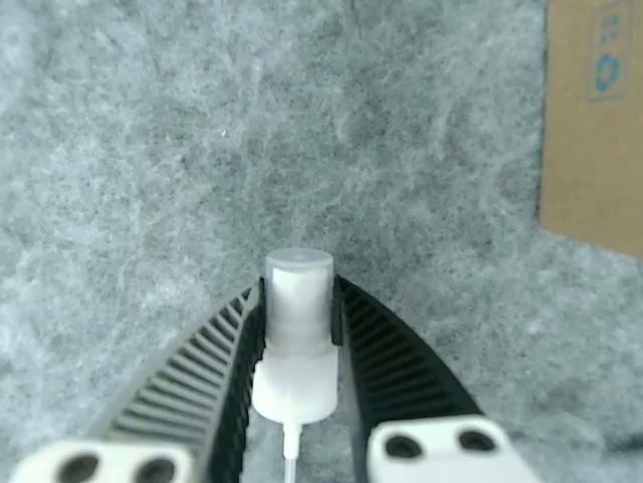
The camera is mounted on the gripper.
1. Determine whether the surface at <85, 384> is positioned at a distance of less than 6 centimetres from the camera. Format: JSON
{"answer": false}
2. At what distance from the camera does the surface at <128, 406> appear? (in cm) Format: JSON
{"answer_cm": 8.4}
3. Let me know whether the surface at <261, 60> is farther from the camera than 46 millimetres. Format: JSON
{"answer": true}
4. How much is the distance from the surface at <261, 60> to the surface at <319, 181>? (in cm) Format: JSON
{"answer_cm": 3.3}
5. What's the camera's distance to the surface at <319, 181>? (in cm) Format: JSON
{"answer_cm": 11.9}
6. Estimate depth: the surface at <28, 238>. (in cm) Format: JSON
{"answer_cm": 11.9}
